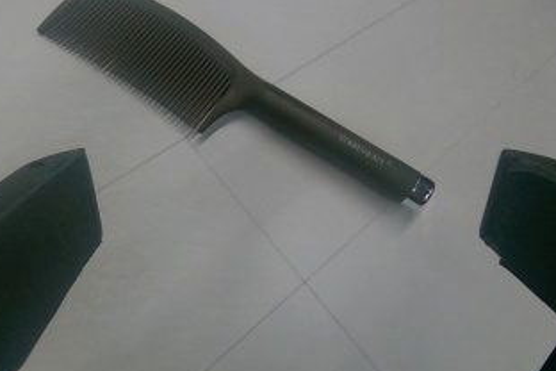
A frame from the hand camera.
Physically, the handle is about 0.098 meters in length.
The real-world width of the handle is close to 0.017 meters.
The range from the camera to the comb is 0.205 meters.
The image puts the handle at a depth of 0.188 meters.
